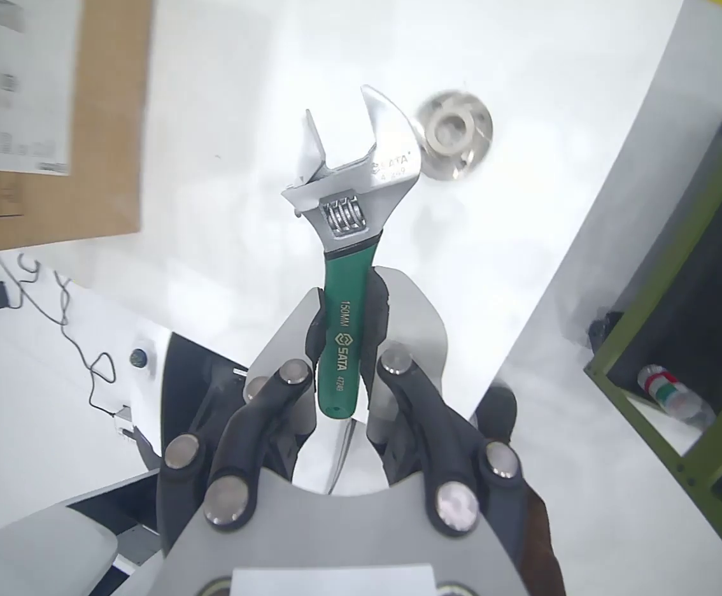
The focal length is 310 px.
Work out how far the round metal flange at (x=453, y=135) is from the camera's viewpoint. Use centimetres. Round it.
About 20 centimetres
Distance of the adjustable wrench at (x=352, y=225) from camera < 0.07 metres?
No
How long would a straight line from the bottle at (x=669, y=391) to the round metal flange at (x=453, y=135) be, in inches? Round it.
About 30 inches
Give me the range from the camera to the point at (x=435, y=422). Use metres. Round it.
About 0.07 metres
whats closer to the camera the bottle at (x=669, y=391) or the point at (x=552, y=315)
The bottle at (x=669, y=391)
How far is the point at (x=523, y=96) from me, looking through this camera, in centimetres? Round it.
About 20 centimetres
